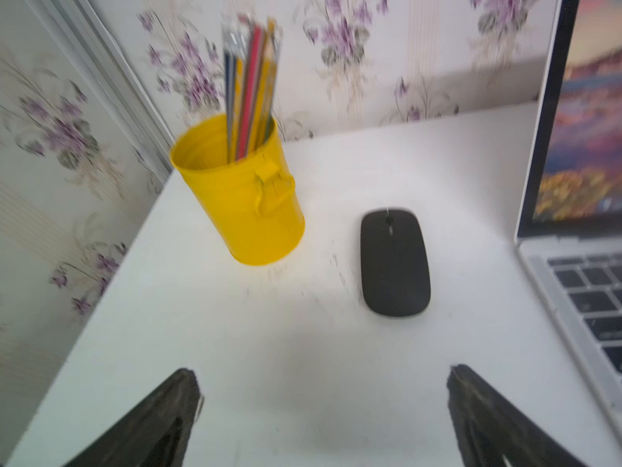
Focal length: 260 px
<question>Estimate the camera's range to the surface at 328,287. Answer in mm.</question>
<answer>Roughly 246 mm from the viewpoint.</answer>
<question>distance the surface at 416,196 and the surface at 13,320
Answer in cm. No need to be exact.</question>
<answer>Close to 43 cm.</answer>
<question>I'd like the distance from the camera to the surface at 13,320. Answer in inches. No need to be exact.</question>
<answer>Depth: 11 in.</answer>
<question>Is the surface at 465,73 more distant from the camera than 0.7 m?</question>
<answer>nope</answer>
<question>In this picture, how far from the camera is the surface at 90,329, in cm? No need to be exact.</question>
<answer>Estimated at 28 cm.</answer>
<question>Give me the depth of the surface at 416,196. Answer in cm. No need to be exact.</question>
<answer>It's roughly 29 cm from the lens.</answer>
